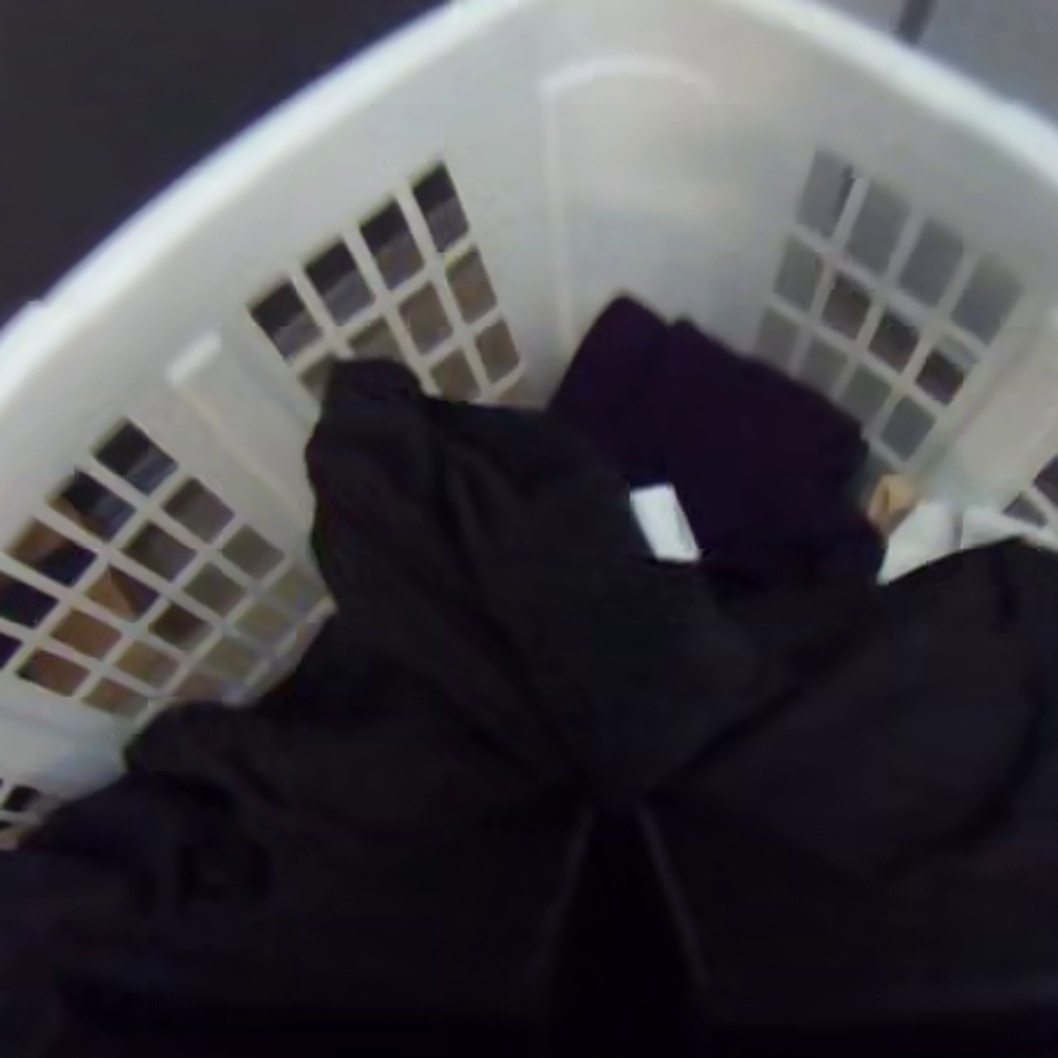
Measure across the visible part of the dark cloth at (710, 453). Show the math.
Actual span ≈ 12.9 cm
Opposite edges: (566, 375), (881, 547)
Span in pixels = √((881 - 566)² + (547 - 375)²) = 359 px
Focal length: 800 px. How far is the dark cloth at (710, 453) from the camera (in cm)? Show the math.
Depth = focal length · actual span / span in pixels = 800 · 12.9 / 359 = 28.7 cm
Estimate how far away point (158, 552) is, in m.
0.25
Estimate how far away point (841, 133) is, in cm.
21.5
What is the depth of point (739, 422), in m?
0.28
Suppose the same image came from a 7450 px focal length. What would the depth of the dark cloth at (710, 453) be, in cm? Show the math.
Depth = focal length · actual span / span in pixels = 7450 · 12.9 / 359 = 267.7 cm
